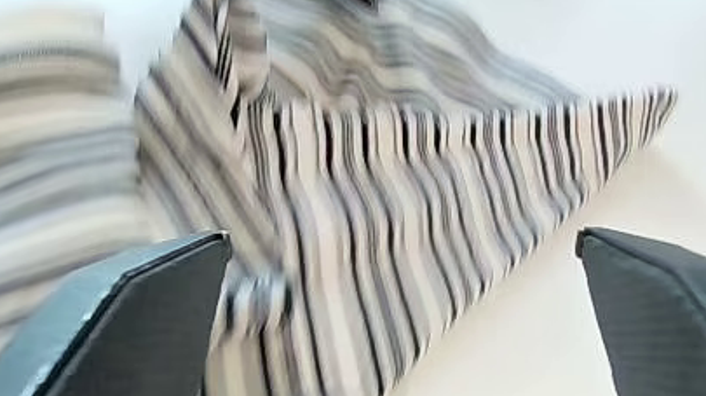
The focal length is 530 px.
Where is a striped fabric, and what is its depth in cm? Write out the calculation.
Pixel: (380, 161)
Opposite edges: (163, 58), (437, 339)
Apparent size = √((437 − 163)² + (339 − 58)²) = 392 px
True size ≈ 16.5 cm
Distance from the camera = focal length × true size ÷ apparent size = 530 × 16.5 ÷ 392 = 22.3 cm
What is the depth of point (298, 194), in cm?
22.2
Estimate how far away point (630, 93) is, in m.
0.344
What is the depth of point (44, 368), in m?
0.059
